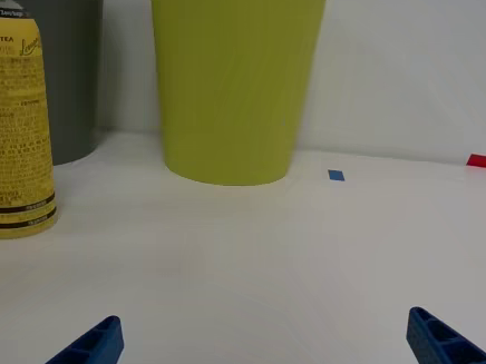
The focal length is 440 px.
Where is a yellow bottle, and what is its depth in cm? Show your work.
Location: (23, 131)
Edges: (28, 16), (28, 235)
Apparent size = 235 - 16 = 219 px
True size ≈ 16.6 cm
Distance from the camera = focal length * true size / apparent size = 440 * 16.6 / 219 = 33.4 cm
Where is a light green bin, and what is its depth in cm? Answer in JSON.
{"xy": [236, 64], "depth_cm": 43.5}
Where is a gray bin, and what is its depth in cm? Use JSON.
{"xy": [55, 40], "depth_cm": 44.5}
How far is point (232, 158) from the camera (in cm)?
48.0
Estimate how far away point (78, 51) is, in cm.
47.3
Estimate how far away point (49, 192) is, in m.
0.357
